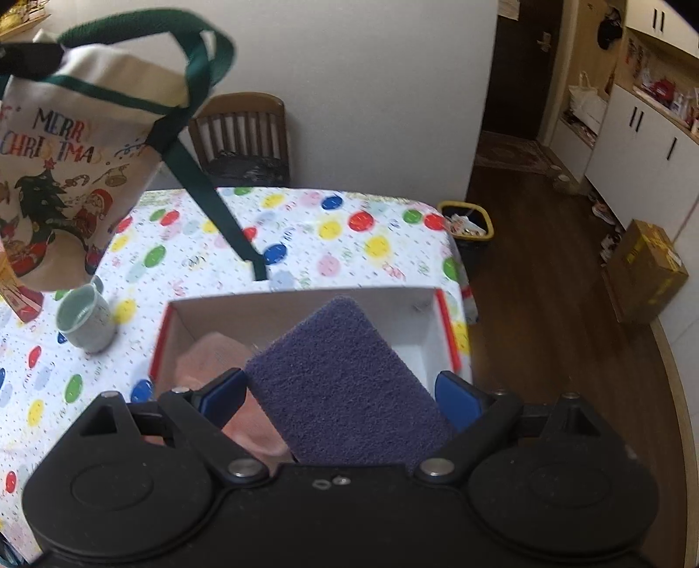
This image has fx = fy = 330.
The yellow bin at (467,223) and the dotted tablecloth at (331,249): which one is nearer to the camera?
1. the dotted tablecloth 2. the yellow bin
1
Which of the two, the wooden chair at (243,135) or the spot at (437,65), is further from the camera?
1. the wooden chair at (243,135) 2. the spot at (437,65)
1
Tell me the distance from the viewpoint to the spot at (518,218).
1. 80 centimeters 2. 165 centimeters
2
How far away from the viewer does the spot at (397,166) sit?
1. 118 centimeters 2. 71 centimeters 3. 197 centimeters 4. 328 centimeters
1
Which has more distance from the camera: the spot at (184,97) or the spot at (112,320)?
1. the spot at (184,97) 2. the spot at (112,320)
2
What depth would a depth sensor at the camera report for the spot at (453,58)?
1. 82 centimeters 2. 307 centimeters 3. 42 centimeters 4. 159 centimeters
1
